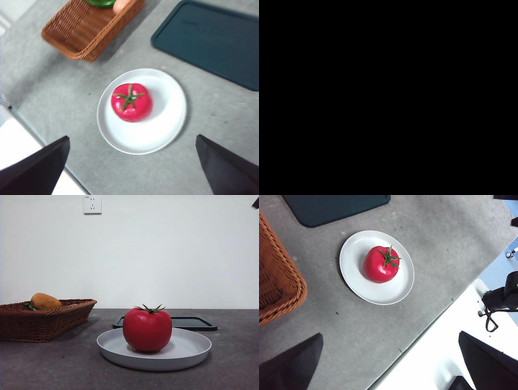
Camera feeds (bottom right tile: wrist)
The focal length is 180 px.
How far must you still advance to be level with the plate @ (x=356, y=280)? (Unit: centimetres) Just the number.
28.9
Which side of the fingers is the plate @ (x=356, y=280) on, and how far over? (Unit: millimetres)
left: 79
